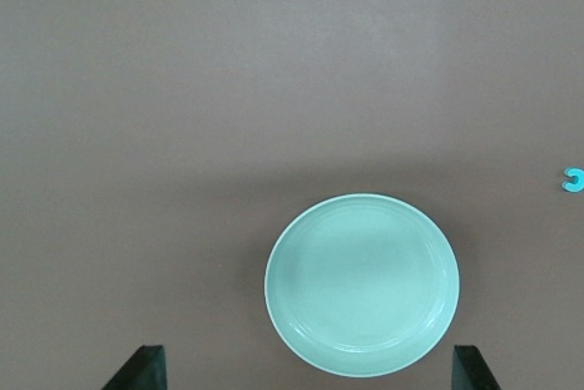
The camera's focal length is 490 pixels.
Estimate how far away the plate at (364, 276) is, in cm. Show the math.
True size ≈ 19.5 cm
Edge pixels: (265, 285), (458, 285)
Size in pixels = 458 - 265 = 193 px
Distance = focal length · true size / size in pixels = 490 · 19.5 / 193 = 49.5 cm
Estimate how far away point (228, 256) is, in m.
0.51
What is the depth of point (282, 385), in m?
0.53
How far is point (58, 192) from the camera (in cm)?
49.5
